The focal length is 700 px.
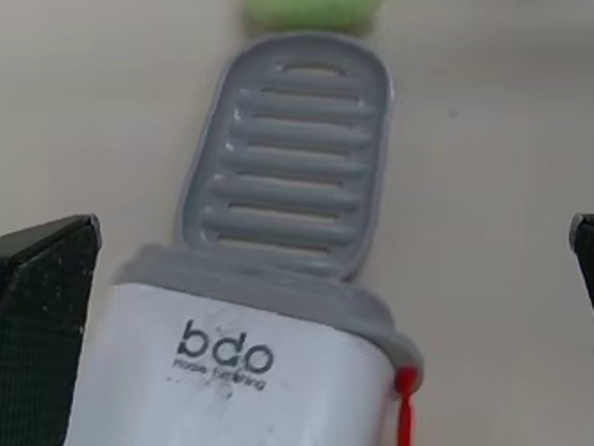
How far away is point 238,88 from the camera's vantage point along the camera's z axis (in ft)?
0.750

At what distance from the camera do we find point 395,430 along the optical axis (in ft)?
0.544

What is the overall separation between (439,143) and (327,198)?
0.040m

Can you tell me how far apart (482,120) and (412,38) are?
0.043 m

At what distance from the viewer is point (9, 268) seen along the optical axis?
0.245 ft

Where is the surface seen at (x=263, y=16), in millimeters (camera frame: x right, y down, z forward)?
(-12, -73, 246)

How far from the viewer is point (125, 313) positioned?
0.147m

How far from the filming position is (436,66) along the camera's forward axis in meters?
0.232

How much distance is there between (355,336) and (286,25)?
13.8 centimetres

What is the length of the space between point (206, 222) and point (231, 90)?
0.166ft

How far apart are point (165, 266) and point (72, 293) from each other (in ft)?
0.205

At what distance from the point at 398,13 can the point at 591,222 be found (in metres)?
0.165

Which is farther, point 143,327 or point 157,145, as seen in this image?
point 157,145

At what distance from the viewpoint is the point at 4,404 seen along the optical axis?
0.069 m

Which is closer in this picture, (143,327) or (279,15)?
(143,327)

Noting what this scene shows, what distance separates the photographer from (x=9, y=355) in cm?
7.1

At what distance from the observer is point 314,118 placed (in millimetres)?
222

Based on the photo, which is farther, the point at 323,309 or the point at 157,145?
the point at 157,145

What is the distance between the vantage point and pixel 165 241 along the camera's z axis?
0.651 feet

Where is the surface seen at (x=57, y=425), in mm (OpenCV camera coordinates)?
(-29, 24, 85)

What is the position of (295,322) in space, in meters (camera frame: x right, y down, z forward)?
(0.000, 0.020, 0.144)
